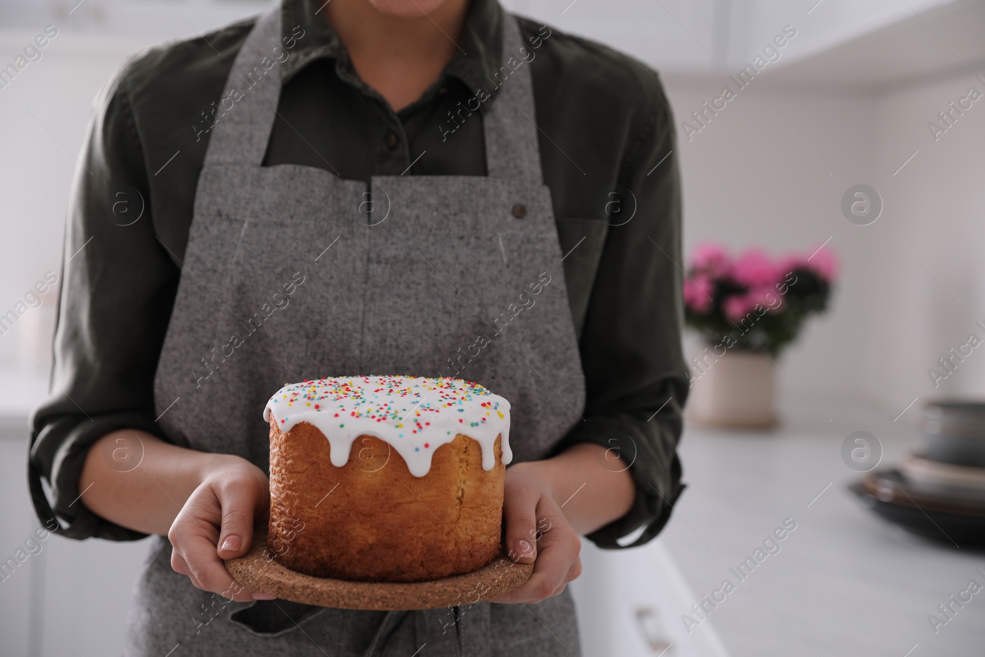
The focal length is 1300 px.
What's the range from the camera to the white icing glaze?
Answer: 83.2 cm
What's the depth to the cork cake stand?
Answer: 78.8 cm
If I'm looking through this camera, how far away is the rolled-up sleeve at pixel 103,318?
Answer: 98.9 cm
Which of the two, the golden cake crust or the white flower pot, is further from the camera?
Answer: the white flower pot
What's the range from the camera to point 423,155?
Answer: 102.9 cm
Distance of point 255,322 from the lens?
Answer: 98.5 cm
